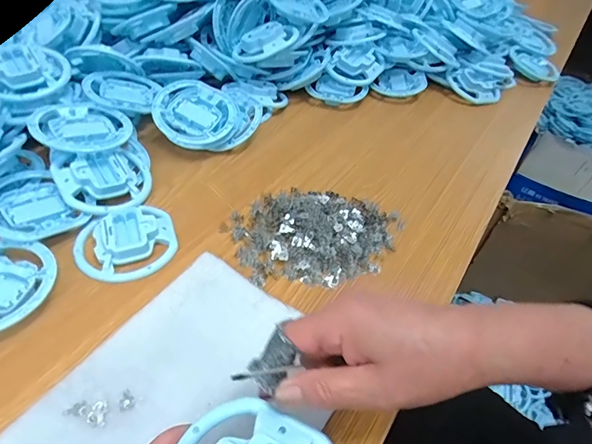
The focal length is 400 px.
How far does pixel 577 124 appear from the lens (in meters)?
1.355

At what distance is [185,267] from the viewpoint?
15.60 inches

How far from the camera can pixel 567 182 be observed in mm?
1402

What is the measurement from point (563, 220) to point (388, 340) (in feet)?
3.216

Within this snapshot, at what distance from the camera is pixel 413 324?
235 millimetres

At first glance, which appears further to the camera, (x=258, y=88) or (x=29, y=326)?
(x=258, y=88)

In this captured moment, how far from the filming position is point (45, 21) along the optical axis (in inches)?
23.30

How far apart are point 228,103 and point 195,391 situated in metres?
0.390

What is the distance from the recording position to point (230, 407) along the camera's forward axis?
25.3 cm

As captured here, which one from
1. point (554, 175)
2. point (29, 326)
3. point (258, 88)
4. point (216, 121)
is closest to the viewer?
point (29, 326)

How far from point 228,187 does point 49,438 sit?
30.9 centimetres

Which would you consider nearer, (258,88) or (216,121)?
(216,121)

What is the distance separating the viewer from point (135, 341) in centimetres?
34.2

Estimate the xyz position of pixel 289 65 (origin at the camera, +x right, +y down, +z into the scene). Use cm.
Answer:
(-1.1, -25.3, 65.5)

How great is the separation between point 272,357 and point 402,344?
8.1 cm

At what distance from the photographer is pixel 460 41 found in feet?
2.323

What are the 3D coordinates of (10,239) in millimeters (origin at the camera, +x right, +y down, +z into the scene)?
(-278, 17, 394)

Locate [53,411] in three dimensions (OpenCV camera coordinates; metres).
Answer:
(-0.182, 0.142, 0.302)

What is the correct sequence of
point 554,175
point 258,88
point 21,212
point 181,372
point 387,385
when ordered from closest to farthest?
1. point 387,385
2. point 181,372
3. point 21,212
4. point 258,88
5. point 554,175

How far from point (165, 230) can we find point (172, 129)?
0.157m

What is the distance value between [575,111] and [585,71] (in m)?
0.744

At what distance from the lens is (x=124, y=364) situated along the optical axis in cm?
32.8
